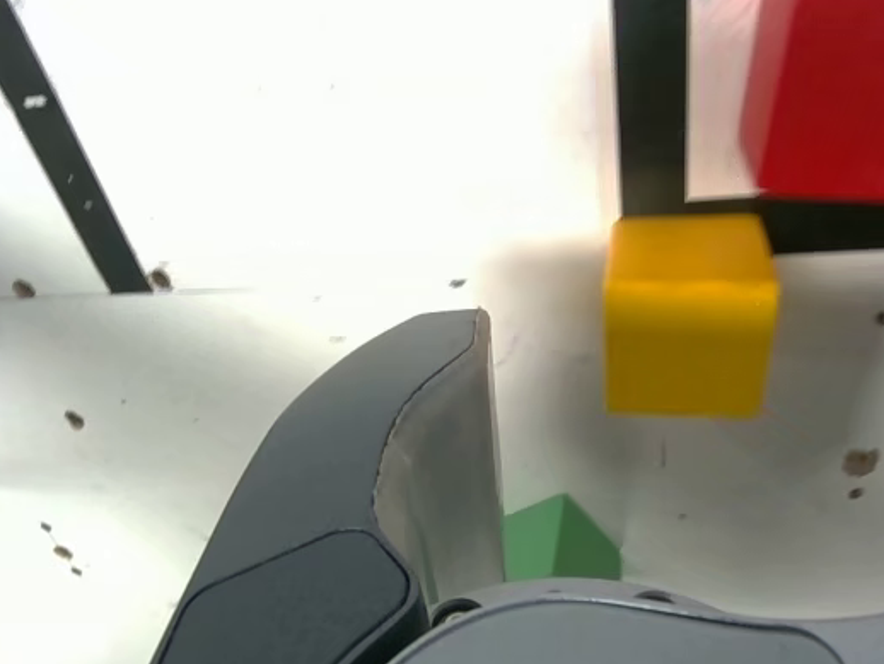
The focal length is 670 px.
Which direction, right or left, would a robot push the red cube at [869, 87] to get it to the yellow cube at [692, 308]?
Left

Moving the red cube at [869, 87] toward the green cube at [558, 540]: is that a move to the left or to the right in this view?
Left

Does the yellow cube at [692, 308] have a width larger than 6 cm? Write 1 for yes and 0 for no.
0

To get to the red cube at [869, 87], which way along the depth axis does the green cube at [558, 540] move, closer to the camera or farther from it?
Closer

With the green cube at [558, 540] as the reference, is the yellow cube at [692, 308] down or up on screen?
Up

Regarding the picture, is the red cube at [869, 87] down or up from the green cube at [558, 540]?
Up

